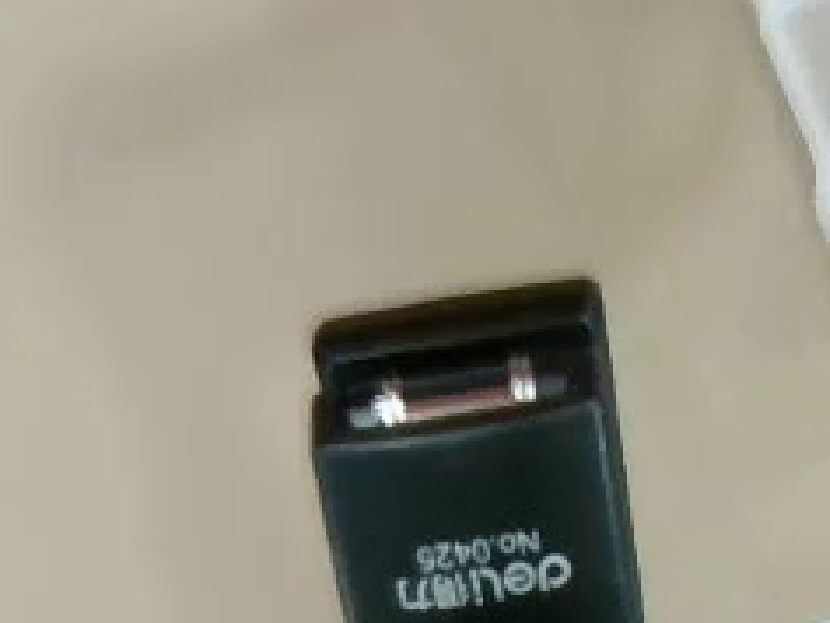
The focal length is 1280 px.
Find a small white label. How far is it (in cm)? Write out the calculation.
Location: (495, 568)
Edges: (398, 582), (568, 559)
Size in pixels = √((568 - 398)² + (582 - 559)²) = 172 px
Real size ≈ 1.5 cm
Distance = focal length · real size / size in pixels = 1280 · 1.5 / 172 = 11.2 cm
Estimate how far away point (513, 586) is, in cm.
11.4
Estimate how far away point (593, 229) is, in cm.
49.1
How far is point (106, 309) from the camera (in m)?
0.50
